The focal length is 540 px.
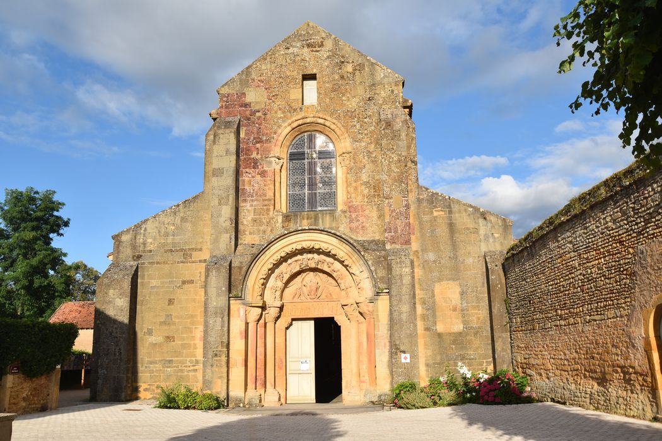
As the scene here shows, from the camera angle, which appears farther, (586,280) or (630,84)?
(586,280)

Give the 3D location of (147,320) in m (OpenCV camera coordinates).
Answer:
(-5.12, 2.79, 15.06)

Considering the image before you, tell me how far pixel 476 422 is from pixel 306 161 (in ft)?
28.7

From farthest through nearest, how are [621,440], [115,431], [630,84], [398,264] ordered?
[398,264]
[115,431]
[621,440]
[630,84]

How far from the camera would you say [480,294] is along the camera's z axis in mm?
14438

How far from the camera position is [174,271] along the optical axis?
1531 cm

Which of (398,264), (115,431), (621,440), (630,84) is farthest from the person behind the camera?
(398,264)

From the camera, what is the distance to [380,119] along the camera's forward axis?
15.4 m

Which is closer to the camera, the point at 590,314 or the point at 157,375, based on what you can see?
the point at 590,314

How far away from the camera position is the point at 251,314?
47.2ft

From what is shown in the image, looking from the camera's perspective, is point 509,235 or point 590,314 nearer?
point 590,314

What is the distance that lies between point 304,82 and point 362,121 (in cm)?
225

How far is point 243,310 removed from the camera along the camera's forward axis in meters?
14.3

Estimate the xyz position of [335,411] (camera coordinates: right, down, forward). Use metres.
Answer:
(0.11, 4.56, 12.84)

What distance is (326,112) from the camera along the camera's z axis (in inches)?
626

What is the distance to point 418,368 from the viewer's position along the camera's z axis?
529 inches

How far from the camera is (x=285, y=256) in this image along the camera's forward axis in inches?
579

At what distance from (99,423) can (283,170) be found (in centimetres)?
811

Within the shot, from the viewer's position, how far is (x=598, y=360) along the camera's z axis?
32.6ft

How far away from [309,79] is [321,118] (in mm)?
1462

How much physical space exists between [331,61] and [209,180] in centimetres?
511

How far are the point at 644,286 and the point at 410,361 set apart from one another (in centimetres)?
619

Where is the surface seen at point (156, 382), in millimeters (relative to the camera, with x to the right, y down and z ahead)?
(-4764, 4403, 14672)
